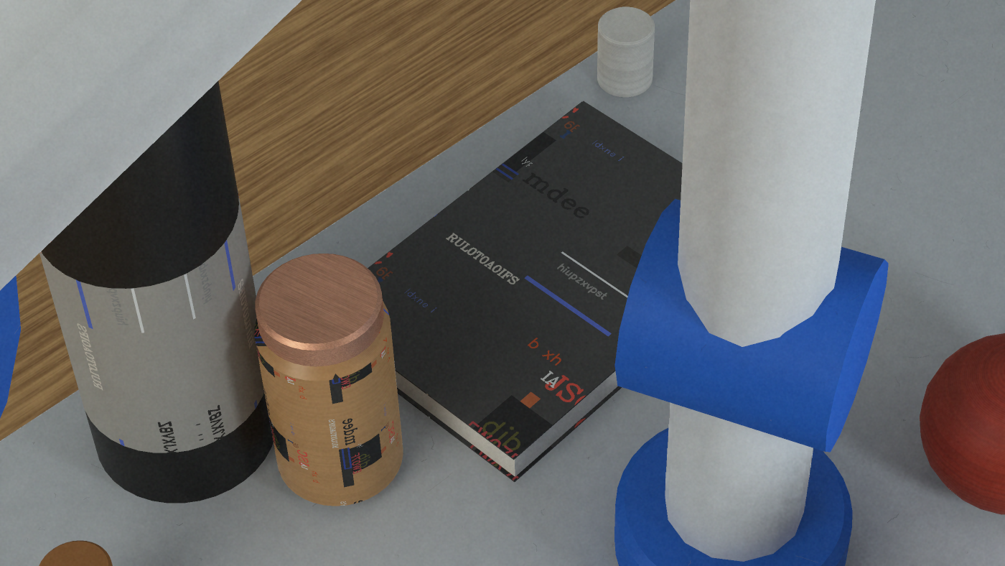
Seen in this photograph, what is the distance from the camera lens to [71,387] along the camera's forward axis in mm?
2011

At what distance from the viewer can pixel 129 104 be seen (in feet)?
1.521

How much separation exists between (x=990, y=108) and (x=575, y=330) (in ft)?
0.939

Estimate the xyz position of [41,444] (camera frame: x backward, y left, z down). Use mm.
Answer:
(-1011, 223, 78)

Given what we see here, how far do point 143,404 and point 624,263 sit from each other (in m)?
0.261

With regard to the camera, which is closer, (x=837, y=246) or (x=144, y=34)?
(x=144, y=34)

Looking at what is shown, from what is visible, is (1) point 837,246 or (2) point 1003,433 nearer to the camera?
(1) point 837,246

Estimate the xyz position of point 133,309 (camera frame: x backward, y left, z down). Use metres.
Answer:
(-0.880, 0.155, 0.011)

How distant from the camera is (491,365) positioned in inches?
39.84

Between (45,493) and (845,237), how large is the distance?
1.390 ft

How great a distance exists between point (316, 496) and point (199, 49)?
1.729 ft

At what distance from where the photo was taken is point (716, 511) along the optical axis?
2.924 ft

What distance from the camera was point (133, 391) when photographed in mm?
923

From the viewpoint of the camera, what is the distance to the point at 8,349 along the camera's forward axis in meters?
0.488

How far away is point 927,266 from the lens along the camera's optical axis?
107.2 cm

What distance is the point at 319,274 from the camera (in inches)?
36.15

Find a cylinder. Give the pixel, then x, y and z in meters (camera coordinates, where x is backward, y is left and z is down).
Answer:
(625, 52), at (-1.131, -0.066, -0.125)

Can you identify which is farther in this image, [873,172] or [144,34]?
[873,172]
